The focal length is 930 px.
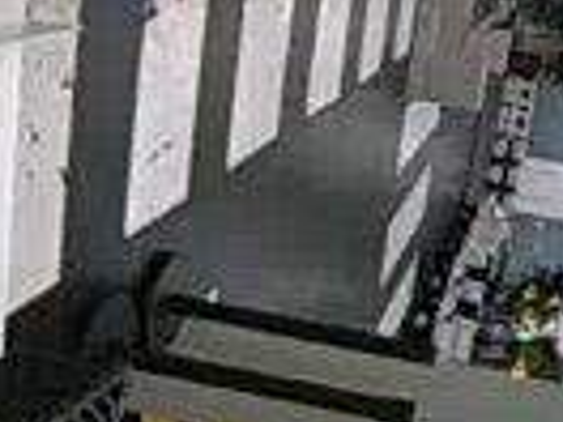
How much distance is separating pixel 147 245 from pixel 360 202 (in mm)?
3060

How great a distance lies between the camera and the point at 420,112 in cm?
742.4

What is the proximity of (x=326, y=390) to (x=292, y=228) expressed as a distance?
193.7 cm

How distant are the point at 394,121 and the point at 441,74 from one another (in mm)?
544

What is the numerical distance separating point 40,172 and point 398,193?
525.1 centimetres

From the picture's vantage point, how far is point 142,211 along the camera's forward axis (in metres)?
2.851

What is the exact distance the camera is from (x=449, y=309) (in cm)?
978.9

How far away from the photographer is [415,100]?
6.847 meters

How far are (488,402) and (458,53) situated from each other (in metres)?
4.297

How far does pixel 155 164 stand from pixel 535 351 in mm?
8500

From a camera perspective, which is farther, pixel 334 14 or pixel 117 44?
pixel 334 14

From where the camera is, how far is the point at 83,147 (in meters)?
2.422

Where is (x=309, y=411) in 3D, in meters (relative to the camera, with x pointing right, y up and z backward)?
(0.096, -0.584, -2.860)

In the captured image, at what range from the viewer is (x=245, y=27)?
328.7cm

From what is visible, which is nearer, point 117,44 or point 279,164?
point 117,44

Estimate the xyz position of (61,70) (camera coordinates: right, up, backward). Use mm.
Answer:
(-488, 328, -2237)

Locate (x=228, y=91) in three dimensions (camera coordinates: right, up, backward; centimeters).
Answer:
(-17.3, 41.3, -325.8)

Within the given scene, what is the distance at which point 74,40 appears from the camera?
2.254m

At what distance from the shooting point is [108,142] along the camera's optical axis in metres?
2.543

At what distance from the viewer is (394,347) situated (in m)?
2.919
